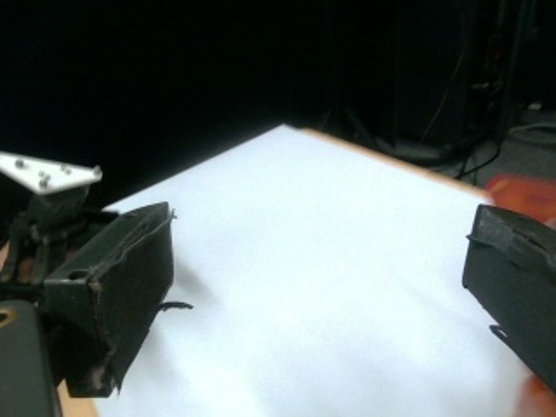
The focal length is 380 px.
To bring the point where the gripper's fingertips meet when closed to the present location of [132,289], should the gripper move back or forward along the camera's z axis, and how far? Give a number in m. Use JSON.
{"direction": "back", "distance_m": 0.038}

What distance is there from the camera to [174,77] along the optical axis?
1.221m

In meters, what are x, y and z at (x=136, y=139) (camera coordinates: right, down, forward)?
(-0.453, -0.220, 1.207)

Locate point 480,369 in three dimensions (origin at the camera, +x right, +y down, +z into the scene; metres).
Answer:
(0.170, 0.135, 0.315)

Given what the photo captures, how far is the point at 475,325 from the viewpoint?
1.142ft

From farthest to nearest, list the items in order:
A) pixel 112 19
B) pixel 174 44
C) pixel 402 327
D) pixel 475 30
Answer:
pixel 475 30 > pixel 174 44 > pixel 112 19 > pixel 402 327

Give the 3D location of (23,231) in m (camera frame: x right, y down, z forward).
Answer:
(-0.230, 0.021, 0.340)

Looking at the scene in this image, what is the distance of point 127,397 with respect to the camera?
0.348 meters

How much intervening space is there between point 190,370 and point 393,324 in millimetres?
200

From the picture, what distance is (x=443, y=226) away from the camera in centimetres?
46.4

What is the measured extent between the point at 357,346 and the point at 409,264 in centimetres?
12.1

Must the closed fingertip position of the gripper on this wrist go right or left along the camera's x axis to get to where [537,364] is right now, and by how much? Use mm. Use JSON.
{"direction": "right", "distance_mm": 41}

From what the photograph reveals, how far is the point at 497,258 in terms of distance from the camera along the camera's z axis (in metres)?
0.084

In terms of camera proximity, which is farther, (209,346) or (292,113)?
(292,113)

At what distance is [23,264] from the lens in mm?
323

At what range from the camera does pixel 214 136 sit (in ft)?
4.619

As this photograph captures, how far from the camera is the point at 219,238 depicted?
51.9cm

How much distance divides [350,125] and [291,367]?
1530mm

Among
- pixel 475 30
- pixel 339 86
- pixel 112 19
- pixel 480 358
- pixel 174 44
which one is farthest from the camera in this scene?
pixel 339 86

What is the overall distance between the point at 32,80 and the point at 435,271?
3.531 feet

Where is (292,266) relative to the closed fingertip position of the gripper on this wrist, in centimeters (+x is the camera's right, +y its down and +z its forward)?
(0.8, 6.3, 34.0)

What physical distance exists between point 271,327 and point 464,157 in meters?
1.654

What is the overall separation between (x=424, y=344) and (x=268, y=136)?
20.65 inches

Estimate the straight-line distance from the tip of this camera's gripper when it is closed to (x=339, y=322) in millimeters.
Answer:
291

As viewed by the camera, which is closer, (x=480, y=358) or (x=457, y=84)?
(x=480, y=358)

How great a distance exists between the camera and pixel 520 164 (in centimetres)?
164.4

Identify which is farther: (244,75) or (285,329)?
(244,75)
